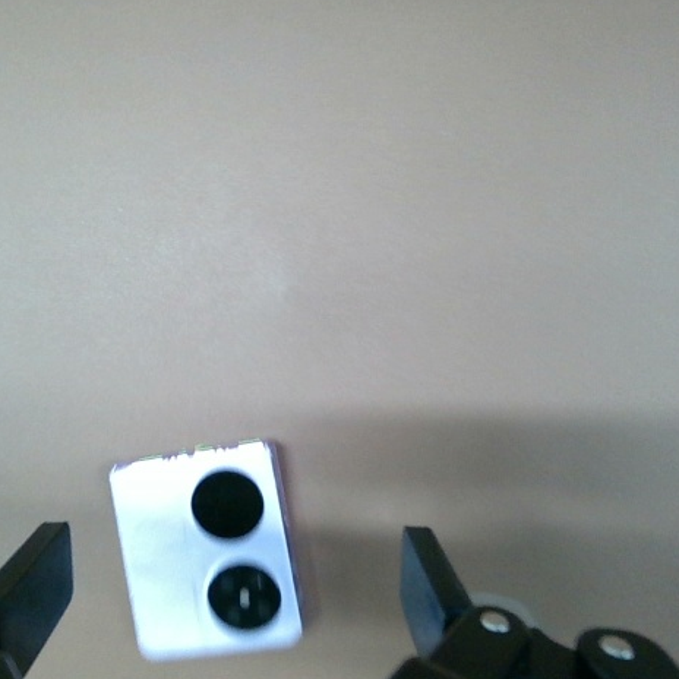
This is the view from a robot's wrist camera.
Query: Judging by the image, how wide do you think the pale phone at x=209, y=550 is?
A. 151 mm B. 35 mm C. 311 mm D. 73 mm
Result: D
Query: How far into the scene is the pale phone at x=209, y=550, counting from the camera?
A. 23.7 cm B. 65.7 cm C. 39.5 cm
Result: A
